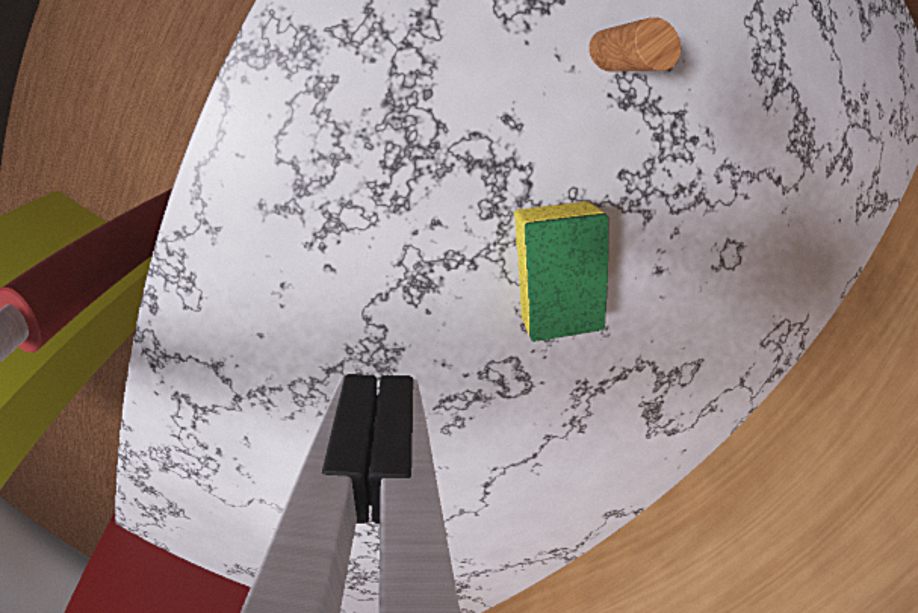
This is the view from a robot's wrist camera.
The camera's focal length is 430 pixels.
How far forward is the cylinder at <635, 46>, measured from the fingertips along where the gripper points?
5.4 inches
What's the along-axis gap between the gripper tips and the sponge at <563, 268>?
6.9 inches
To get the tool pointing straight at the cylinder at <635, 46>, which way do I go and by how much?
5.4 inches to the right / 5.1 inches up
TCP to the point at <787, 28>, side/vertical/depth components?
13.5 inches to the right / 8.0 inches up / 8.1 inches forward
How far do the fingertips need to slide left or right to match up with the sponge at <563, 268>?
4.6 inches to the right
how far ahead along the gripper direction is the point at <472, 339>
8.6 inches
